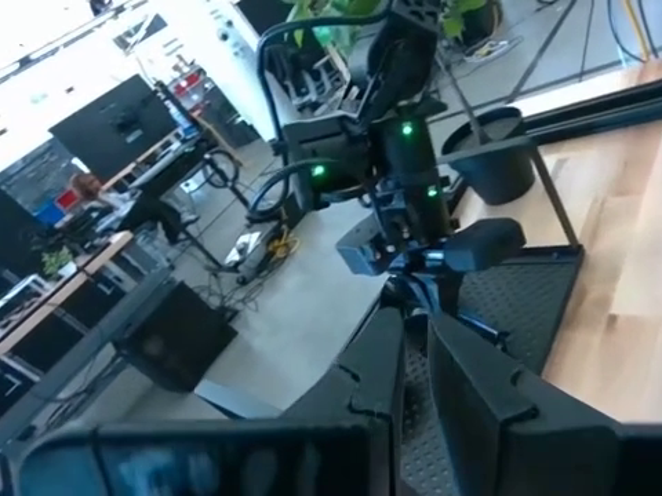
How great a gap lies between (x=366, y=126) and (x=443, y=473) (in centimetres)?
30.4

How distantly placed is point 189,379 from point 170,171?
1509 millimetres

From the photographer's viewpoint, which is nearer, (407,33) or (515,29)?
(407,33)

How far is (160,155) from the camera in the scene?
3313 mm

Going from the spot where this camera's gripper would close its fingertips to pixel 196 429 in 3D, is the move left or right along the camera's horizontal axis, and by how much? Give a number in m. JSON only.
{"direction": "left", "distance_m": 0.032}

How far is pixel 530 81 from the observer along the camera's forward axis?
298.0 cm

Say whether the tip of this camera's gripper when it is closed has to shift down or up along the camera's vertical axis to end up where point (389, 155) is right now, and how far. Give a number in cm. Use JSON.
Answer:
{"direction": "up", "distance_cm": 10.1}

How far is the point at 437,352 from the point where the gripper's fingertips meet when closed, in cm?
1.9

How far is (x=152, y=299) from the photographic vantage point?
2.693 metres

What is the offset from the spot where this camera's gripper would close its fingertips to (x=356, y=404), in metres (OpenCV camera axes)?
(-0.018, 0.002, -0.045)

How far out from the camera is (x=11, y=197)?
3.677 metres

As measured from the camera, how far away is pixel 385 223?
15.61 inches

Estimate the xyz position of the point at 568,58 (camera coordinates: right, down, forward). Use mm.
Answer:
(1623, -1296, 2891)

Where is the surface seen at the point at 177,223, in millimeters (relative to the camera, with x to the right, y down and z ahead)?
(-1233, -194, 3763)

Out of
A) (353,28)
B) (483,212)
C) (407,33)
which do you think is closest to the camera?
(407,33)

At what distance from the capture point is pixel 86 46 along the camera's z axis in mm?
4410

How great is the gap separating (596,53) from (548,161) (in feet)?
9.040

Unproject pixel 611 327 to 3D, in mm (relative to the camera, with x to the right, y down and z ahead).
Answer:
(249, 71, 371)

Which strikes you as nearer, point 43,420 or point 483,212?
point 483,212

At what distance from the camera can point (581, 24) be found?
320.1 centimetres

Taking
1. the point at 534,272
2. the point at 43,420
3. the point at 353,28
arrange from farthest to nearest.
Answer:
the point at 43,420, the point at 534,272, the point at 353,28

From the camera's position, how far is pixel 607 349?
0.358 meters

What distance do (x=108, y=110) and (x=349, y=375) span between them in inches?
133.64

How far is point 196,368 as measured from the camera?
8.805 feet

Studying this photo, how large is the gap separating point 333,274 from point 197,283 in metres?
1.314

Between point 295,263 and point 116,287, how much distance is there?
1.188 metres

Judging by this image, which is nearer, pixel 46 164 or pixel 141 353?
pixel 141 353
